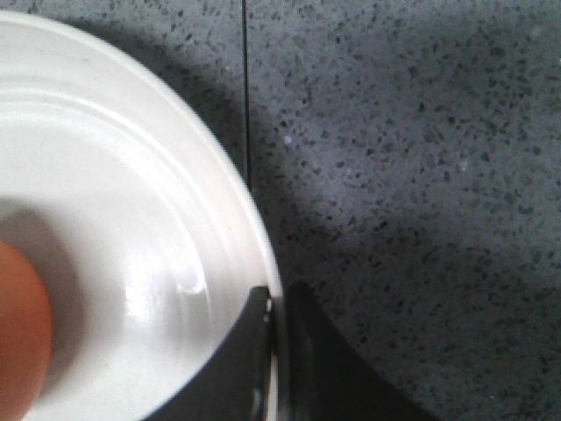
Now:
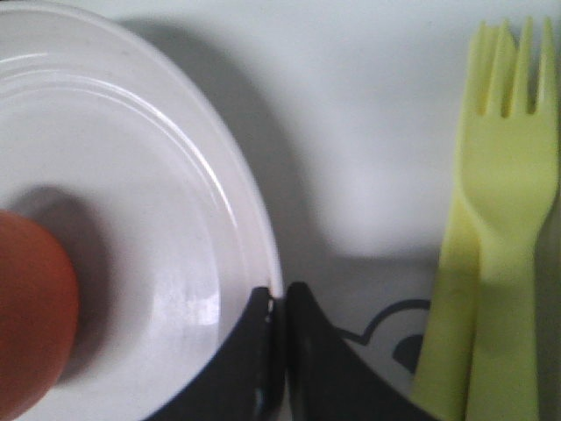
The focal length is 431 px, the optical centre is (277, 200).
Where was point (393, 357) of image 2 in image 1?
out of view
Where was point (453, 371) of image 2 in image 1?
out of view
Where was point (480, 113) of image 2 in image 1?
out of view
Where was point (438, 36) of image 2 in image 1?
out of view
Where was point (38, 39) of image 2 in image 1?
out of view
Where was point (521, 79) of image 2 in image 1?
out of view
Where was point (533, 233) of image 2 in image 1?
out of view
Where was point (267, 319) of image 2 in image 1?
on the gripper
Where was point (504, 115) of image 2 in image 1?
out of view
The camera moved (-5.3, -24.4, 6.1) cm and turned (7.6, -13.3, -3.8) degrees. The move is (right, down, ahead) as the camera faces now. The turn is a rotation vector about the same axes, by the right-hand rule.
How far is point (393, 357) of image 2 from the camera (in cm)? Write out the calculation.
Match in image 1: out of view, so can't triangulate
Estimated depth ≈ 12.6 cm
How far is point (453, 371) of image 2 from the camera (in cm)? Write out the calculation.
Match in image 1: out of view, so can't triangulate
Estimated depth ≈ 11.5 cm
